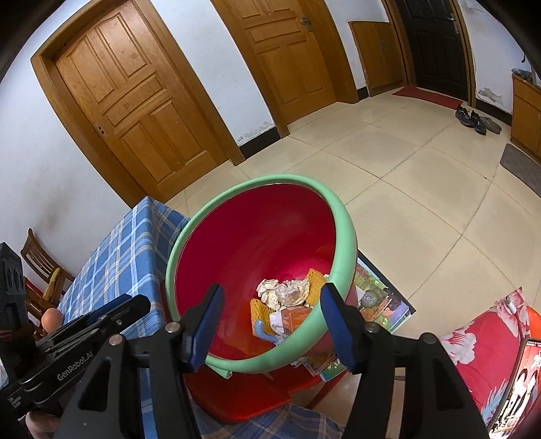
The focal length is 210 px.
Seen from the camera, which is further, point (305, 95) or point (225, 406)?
point (305, 95)

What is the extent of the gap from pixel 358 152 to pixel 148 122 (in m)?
1.546

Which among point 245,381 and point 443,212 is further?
point 443,212

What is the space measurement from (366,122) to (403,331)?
4.859 ft

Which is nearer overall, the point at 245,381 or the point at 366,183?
the point at 245,381

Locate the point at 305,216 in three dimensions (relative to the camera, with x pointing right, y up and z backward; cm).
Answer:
(5.0, 2.7, -29.7)

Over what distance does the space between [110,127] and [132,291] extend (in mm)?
1675

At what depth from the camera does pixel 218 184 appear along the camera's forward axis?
150.3 cm

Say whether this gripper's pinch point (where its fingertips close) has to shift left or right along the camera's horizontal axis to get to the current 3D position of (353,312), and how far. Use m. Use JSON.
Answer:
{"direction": "right", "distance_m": 0.037}

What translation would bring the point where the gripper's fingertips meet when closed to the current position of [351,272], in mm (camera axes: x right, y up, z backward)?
(60, 8, -19)

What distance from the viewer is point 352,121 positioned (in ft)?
4.612

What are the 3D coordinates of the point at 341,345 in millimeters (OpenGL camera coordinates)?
(30, -48, -77)

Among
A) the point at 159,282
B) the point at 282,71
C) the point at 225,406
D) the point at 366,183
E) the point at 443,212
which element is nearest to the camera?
the point at 225,406

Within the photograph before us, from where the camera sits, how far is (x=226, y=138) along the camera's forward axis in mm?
1408

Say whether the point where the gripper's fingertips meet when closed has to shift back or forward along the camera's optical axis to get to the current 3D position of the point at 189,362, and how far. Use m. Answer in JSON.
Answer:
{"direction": "back", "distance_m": 0.068}

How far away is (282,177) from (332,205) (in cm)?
9.5

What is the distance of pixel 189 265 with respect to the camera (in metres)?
0.292

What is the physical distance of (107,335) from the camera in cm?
9.4

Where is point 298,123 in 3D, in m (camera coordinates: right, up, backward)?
(0.252, 1.017, -1.686)

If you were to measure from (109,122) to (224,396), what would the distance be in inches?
72.66

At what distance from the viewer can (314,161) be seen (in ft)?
4.006

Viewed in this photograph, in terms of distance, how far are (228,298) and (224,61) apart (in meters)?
1.502

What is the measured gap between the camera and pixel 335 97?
68.97 inches

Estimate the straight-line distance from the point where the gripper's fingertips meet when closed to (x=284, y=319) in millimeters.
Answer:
253

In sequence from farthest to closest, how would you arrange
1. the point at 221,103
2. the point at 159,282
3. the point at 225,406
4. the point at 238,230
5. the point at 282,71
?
the point at 282,71, the point at 221,103, the point at 238,230, the point at 159,282, the point at 225,406

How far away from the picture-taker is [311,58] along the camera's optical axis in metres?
1.404

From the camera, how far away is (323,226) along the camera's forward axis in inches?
11.37
